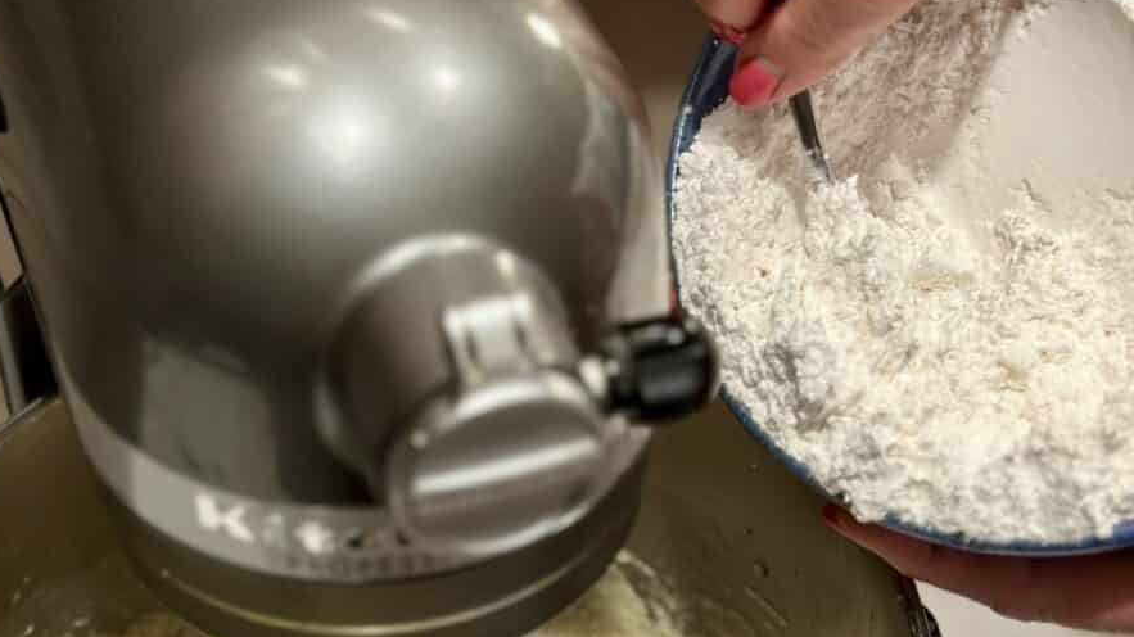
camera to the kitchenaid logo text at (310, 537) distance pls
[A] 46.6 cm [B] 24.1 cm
A

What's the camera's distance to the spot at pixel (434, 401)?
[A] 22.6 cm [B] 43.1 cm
B

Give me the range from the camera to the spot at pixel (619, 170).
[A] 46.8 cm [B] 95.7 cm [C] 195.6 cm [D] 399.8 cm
A

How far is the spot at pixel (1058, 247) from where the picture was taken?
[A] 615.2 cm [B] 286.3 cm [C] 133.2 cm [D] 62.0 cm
D

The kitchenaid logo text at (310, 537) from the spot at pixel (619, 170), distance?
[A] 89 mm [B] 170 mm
A

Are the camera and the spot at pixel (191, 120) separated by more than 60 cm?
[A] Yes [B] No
B

